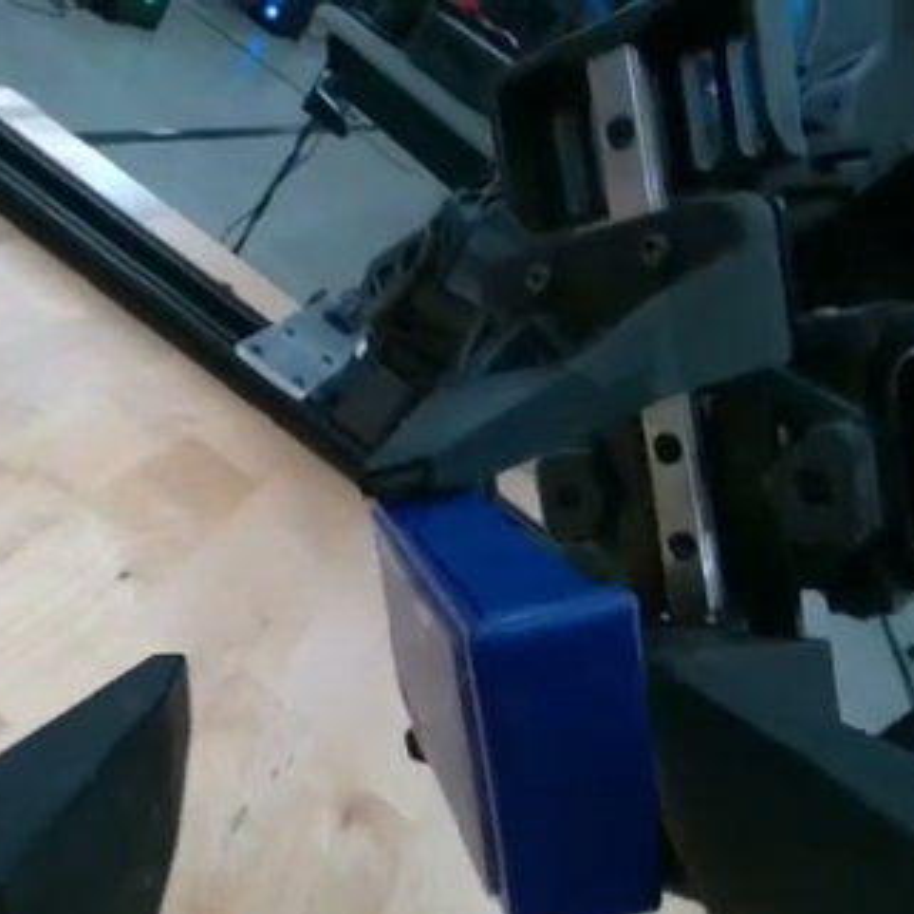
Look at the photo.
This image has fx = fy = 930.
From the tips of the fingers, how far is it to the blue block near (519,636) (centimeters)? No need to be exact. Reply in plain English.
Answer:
Distance from the claw tips to the blue block is estimated at 3 centimetres.
